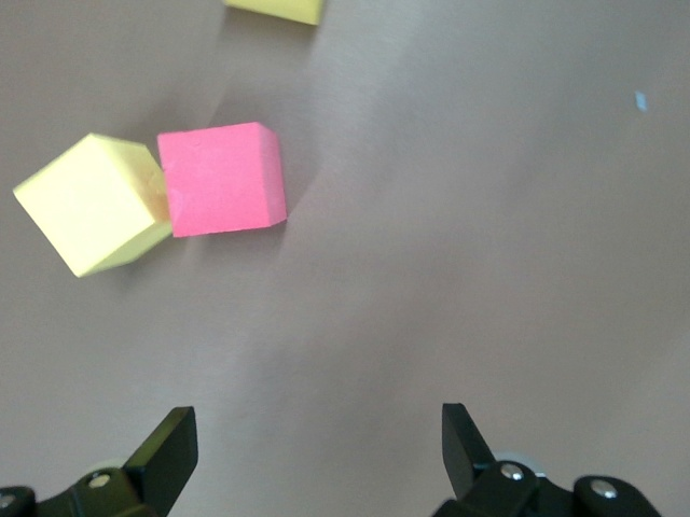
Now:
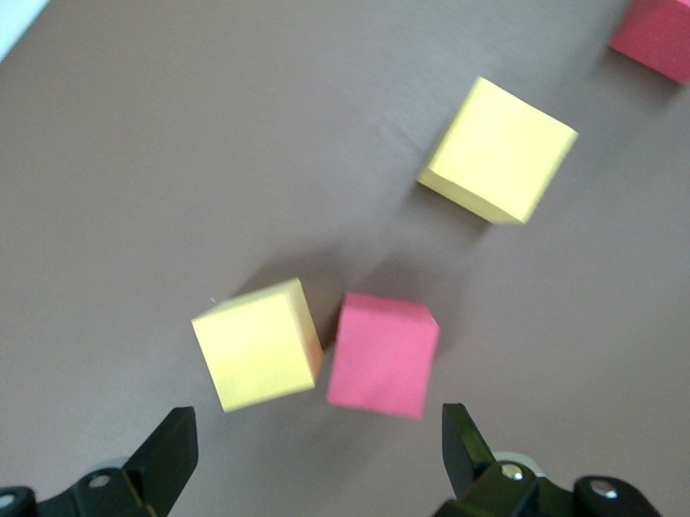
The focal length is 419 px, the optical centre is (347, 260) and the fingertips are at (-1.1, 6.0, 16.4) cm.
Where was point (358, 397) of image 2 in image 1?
[203, 221]
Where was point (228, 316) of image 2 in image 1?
[46, 175]
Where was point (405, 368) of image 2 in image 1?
[241, 179]
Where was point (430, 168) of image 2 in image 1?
out of view
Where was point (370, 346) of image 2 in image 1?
[198, 165]
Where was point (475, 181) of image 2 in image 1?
out of view
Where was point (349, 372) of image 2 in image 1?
[184, 198]
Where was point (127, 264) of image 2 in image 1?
out of view
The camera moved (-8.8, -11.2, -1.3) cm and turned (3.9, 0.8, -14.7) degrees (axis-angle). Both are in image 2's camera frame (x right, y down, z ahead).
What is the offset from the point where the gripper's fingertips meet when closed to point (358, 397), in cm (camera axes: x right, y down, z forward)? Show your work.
Match in image 1: (203, 221)
Lens distortion: small
Without the rotation = (203, 221) rotated by (-3.9, -0.8, 14.7) degrees = (208, 213)
Shift in y = 213 − 397 = -184 px
Pixels from centre = 213 − 260 = -47 px
Depth = (focal length × move down − pixels from centre × move ahead) / shift = (419 × (-11.2) − (-47) × (-1.3)) / (-184) = (-4692.8 − 61.1) / (-184) = -4753.9 / (-184) = 25.8 cm
Right of the camera = (x − centre x) × depth / focal length = (358 − 347) × 25.8 / 419 = 0.7 cm
Down from the camera = (y − centre y) × depth / focal length = (397 − 260) × 25.8 / 419 = 8.4 cm
From the fingertips = (right, down, depth) − fingertips = (0.7, 8.4, 25.8) − (-1.1, 6.0, 16.4) = (1.8, 2.4, 9.4) cm
If I closed now, would that point be between the fingertips? no
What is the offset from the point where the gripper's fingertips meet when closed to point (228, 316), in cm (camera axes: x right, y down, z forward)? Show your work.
Match in image 1: (46, 175)
Lens distortion: small
Without the rotation = (46, 175) rotated by (-3.9, -0.8, 14.7) degrees = (70, 130)
Shift in y = 130 − 316 = -186 px
Pixels from centre = 130 − 260 = -130 px
Depth = (focal length × move down − pixels from centre × move ahead) / shift = (419 × (-11.2) − (-130) × (-1.3)) / (-186) = (-4692.8 − 169) / (-186) = -4861.8 / (-186) = 26.1 cm
Right of the camera = (x − centre x) × depth / focal length = (228 − 347) × 26.1 / 419 = -7.4 cm
Down from the camera = (y − centre y) × depth / focal length = (316 − 260) × 26.1 / 419 = 3.5 cm
From the fingertips = (right, down, depth) − fingertips = (-7.4, 3.5, 26.1) − (-1.1, 6.0, 16.4) = (-6.3, -2.5, 9.7) cm
If I closed now, would that point be between the fingertips? no
